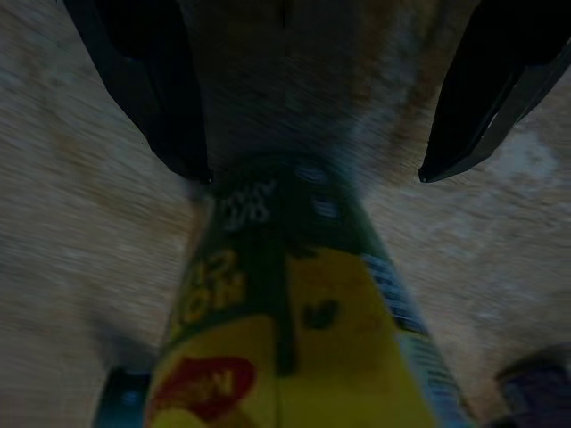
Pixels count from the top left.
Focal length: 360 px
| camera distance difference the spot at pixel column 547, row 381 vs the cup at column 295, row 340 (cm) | 22.8 |
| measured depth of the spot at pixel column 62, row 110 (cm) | 11.4 |
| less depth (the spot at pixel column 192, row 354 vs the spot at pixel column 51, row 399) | spot at pixel column 192, row 354 |
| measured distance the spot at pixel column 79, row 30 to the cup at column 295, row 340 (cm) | 7.1 |
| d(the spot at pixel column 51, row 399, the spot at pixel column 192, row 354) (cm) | 26.7 |
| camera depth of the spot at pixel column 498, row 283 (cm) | 21.8 |
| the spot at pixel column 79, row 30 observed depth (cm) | 6.3 |
